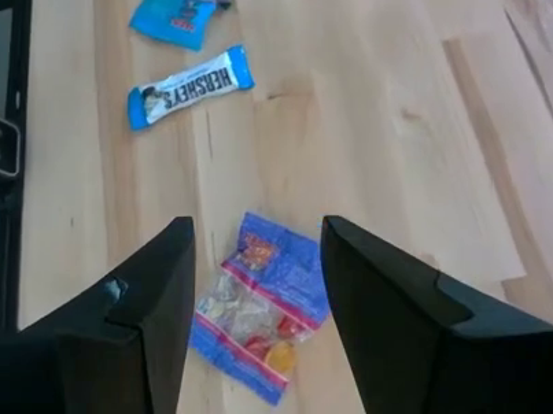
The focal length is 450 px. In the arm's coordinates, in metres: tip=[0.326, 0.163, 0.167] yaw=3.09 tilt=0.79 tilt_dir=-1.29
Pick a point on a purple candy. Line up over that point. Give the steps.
Purple candy: pixel (264, 298)
Going straight down, the gripper lands at: (337, 298)
Offset right in the image ≈ -0.042 m
Offset up in the image ≈ 0.000 m
Image right, in the arm's axes = (cos(yaw), sin(yaw)) = (cos(3.09), sin(3.09)) = (-0.999, 0.052)
Image up, in the arm's axes = (-sin(yaw), cos(yaw)) = (-0.052, -0.999)
Move = offset right * image right + offset up * image up = -0.042 * (-0.999, 0.052) + 0.000 * (-0.052, -0.999) = (0.042, -0.002) m
Target = tip + move = (0.326, 0.163) + (0.042, -0.002) = (0.368, 0.161) m
Length of the move = sqrt(0.042^2 + (-0.002)^2) = 0.042 m
Lined up before moving (within 0.02 m)? 0.042 >= 0.02, so no
